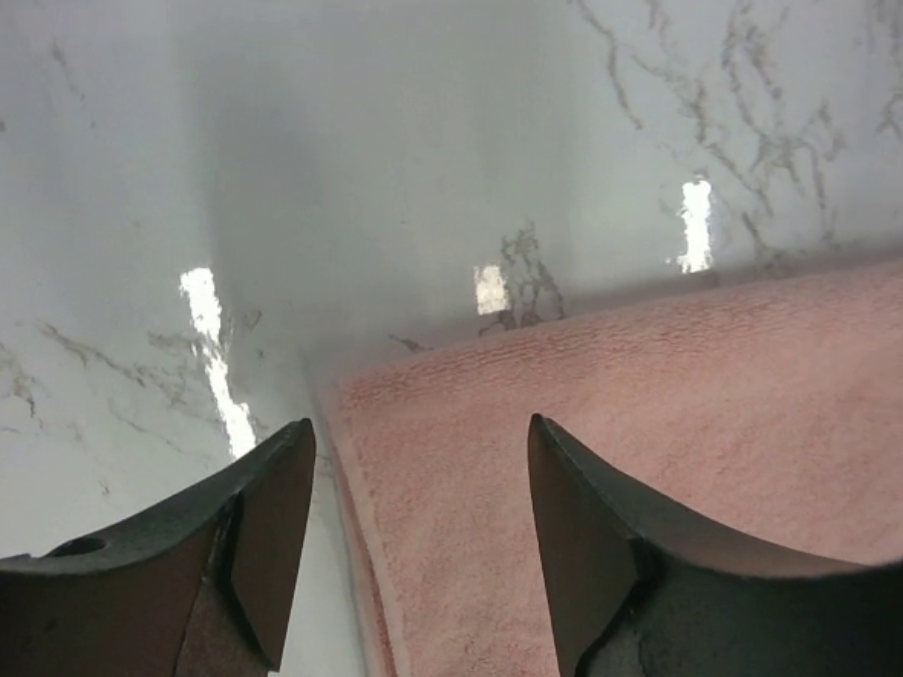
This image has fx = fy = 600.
**Question:** what's the side-to-side gap from the fingers to the pink towel at pixel (750,402)
(in cm) No need to be exact. Don't use digits.
**Answer:** right: twelve centimetres

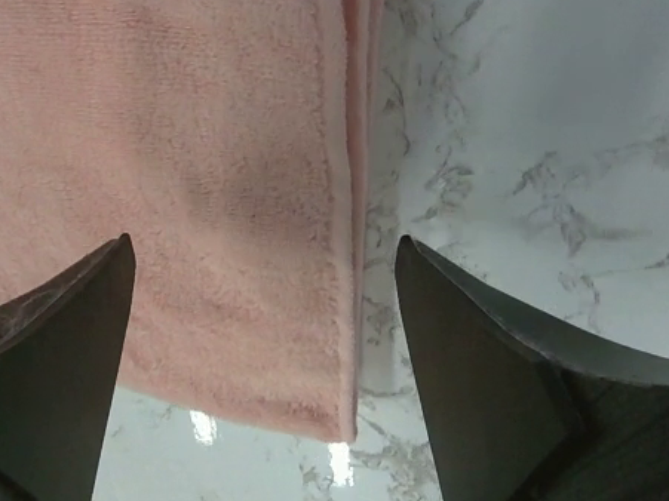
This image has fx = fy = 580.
**Question:** what's the side-to-side gap from the fingers to the towel at pixel (83,33)
(in cm) No need to be exact. Don't use digits.
**Answer:** left: five centimetres

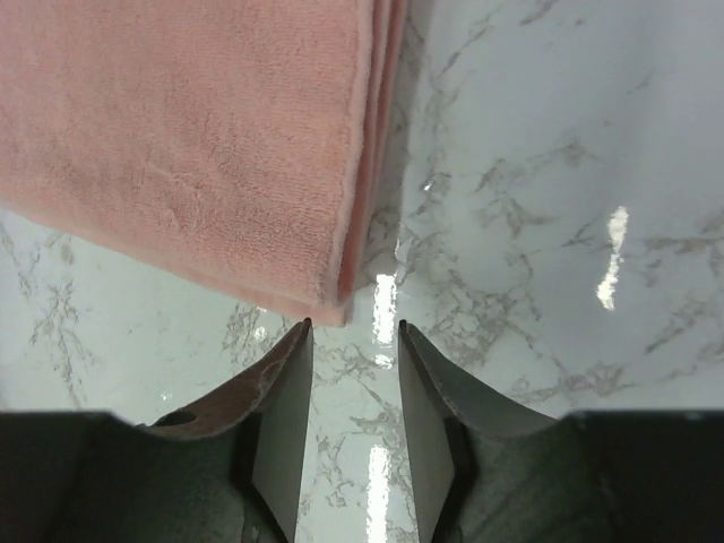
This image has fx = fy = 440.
**Question:** what's the side-to-side gap from the fingers to the pink towel at pixel (199,136)
(in cm) No need to be exact. Don't use digits.
**Answer:** left: seven centimetres

